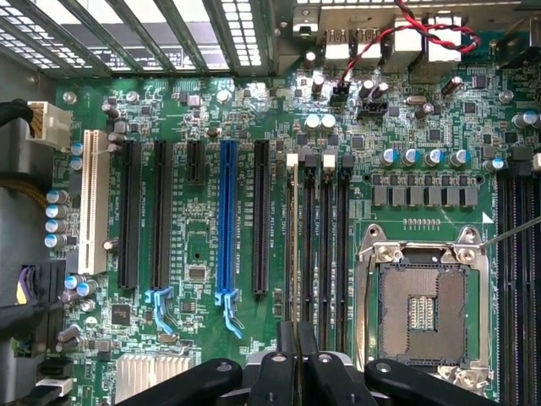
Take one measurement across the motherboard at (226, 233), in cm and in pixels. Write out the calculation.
True size ≈ 27.2 cm
Opposite edges: (47, 237), (496, 229)
Apparent size = sqrt((496 - 47)^2 + (237 - 229)^2) = 449 px
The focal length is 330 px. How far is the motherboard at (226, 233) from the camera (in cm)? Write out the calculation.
Depth = focal length * true size / apparent size = 330 * 27.2 / 449 = 20.0 cm
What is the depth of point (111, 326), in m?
0.207
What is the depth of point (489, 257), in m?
0.195
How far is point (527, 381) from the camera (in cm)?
18.9
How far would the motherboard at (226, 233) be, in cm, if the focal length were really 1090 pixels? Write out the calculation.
Depth = focal length * true size / apparent size = 1090 * 27.2 / 449 = 66.0 cm
